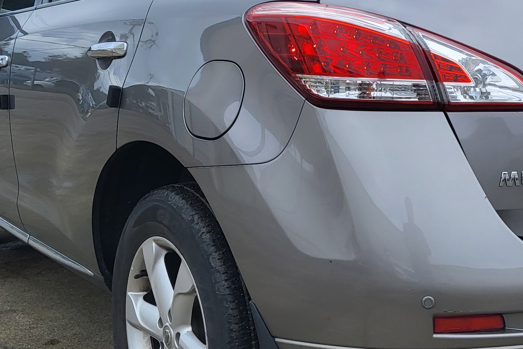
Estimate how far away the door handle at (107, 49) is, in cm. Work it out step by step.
Endpoints: (88, 51), (127, 48)
True span ≈ 9.9 cm
Span in pixels = √((127 - 88)² + (51 - 48)²) = 39 px
Focal length ≈ 920 px
Depth = focal length · true span / span in pixels = 920 · 9.9 / 39 = 233.5 cm
